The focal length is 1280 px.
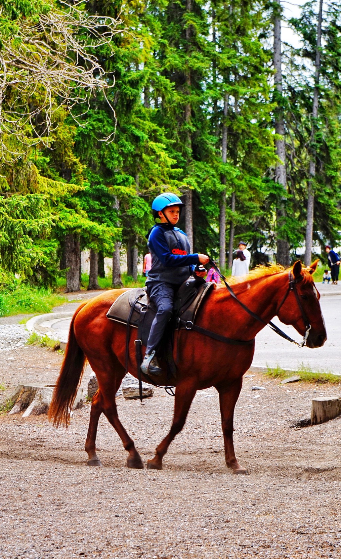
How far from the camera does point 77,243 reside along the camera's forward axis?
5549 cm

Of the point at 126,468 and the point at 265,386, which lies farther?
the point at 265,386

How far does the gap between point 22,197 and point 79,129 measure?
102ft

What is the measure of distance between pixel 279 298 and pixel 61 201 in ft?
134

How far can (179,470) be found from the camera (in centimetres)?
1221

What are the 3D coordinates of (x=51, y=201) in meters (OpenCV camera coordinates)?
(-4.65, -3.05, 49.72)

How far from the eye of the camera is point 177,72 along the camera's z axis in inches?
2805

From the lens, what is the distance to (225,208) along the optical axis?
245ft

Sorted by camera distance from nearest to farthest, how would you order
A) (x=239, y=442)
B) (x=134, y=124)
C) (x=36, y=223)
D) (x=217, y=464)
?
1. (x=217, y=464)
2. (x=239, y=442)
3. (x=36, y=223)
4. (x=134, y=124)

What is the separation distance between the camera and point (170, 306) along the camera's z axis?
39.9 ft

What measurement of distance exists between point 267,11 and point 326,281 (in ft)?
54.6

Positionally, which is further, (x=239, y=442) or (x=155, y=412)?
(x=155, y=412)

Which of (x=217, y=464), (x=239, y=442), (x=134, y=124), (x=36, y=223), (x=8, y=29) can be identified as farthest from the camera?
(x=134, y=124)

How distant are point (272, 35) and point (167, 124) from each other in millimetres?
10736

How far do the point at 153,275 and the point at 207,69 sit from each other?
5857cm

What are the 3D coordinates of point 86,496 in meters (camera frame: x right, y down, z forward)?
(-0.62, 1.59, 9.35)

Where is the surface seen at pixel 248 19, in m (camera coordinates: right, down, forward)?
(4.48, -14.95, 73.25)

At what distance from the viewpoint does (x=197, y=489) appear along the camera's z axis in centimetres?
996

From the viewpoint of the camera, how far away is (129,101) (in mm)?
55280

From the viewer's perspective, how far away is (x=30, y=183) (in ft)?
112

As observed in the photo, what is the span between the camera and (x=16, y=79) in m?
23.6

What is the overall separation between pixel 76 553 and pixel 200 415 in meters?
10.9

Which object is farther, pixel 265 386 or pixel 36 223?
pixel 36 223
